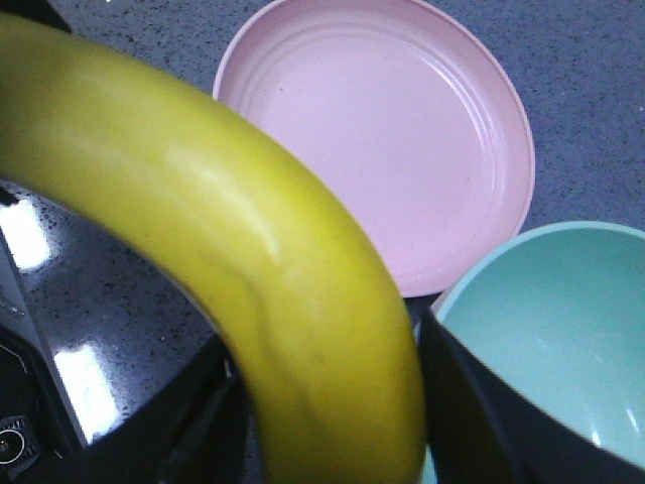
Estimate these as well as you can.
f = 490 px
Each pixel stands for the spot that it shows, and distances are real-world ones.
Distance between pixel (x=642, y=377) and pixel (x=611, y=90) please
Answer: roughly 23.0 cm
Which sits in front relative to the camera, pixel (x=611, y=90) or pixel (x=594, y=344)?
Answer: pixel (x=594, y=344)
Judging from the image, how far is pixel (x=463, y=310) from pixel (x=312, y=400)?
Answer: roughly 17.1 cm
